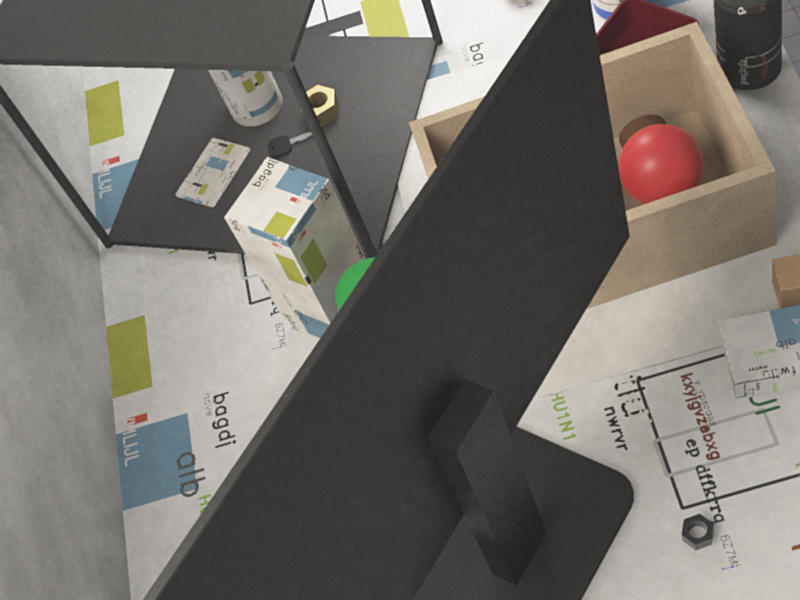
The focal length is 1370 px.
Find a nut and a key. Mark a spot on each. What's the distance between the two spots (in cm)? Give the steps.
Nut: pixel (326, 109), depth ~ 153.3 cm
Key: pixel (285, 144), depth ~ 154.2 cm
Difference across the image ~ 6.0 cm
Depth difference = 154.2 - 153.3 = 0.9 cm
Total distance = sqrt(difference across the image**2 + depth difference**2) = sqrt(6.0**2 + 0.9**2) = 6.1 cm
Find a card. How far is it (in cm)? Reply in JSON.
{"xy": [213, 172], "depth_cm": 154.9}
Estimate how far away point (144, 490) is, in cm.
135.9
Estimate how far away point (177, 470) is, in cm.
136.2
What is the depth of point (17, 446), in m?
1.140
